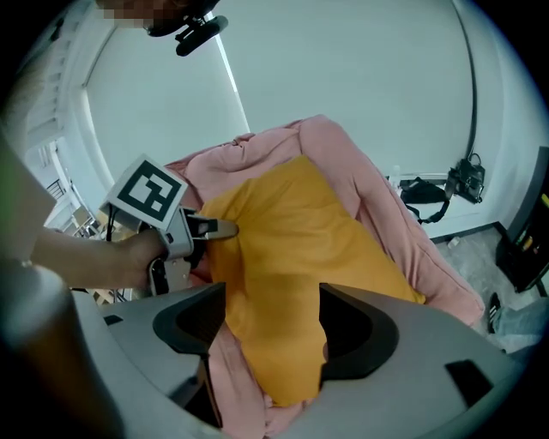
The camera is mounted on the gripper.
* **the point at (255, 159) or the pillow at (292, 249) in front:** pillow at (292, 249)
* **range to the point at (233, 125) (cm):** 64
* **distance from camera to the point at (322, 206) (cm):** 24
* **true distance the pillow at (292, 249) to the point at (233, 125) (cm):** 78
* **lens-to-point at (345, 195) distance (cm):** 32
